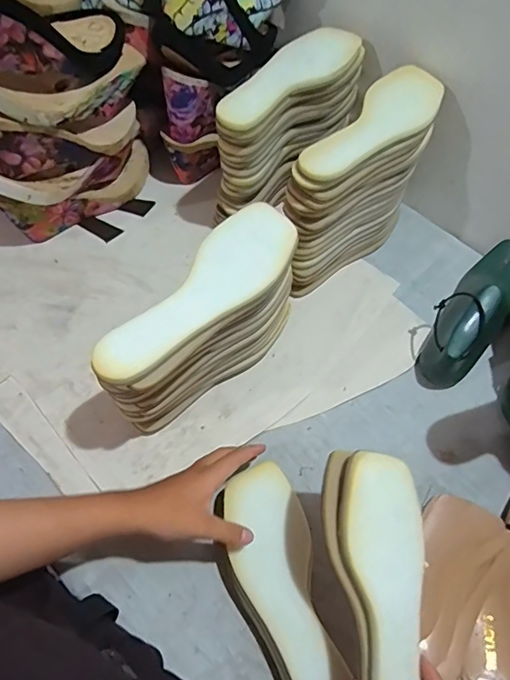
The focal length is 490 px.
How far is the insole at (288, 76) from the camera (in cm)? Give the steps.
Opposite edges: (216, 119), (357, 35)
Physical size: about 20.1 cm
Apparent size = sqrt((357 - 216)^2 + (119 - 35)^2) = 164 px
Distance = focal length * physical size / apparent size = 490 * 20.1 / 164 = 60.1 cm
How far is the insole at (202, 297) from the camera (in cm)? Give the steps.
Opposite edges: (107, 379), (286, 217)
Physical size: about 22.6 cm
Apparent size = sqrt((286 - 107)^2 + (379 - 217)^2) = 241 px
Distance = focal length * physical size / apparent size = 490 * 22.6 / 241 = 46.0 cm
